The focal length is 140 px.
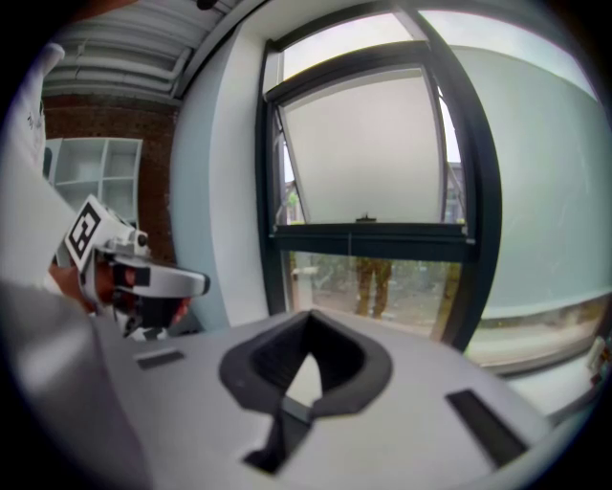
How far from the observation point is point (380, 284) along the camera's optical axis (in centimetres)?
71.6

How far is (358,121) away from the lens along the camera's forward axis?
567mm

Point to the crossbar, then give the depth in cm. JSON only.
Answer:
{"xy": [368, 234], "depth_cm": 48.6}

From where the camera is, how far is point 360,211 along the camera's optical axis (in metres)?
0.792

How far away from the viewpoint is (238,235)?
62.5 cm

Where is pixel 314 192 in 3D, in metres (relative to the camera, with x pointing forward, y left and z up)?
(0.882, -0.031, 0.304)

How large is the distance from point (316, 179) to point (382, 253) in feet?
1.910

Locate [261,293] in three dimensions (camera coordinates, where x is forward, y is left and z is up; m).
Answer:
(0.758, 0.268, -0.294)

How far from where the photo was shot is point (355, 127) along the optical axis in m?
0.590

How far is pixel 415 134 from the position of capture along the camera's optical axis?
0.479 meters

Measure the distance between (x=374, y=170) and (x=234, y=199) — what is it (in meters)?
0.692

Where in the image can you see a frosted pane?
(545, 192)

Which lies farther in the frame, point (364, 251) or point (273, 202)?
point (273, 202)

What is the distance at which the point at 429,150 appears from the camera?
1.578ft

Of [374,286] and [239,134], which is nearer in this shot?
[239,134]

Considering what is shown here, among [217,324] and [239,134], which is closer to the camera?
[239,134]

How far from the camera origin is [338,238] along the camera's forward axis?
21.53 inches

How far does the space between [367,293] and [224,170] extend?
37.71 inches

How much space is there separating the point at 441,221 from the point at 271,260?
0.901 metres
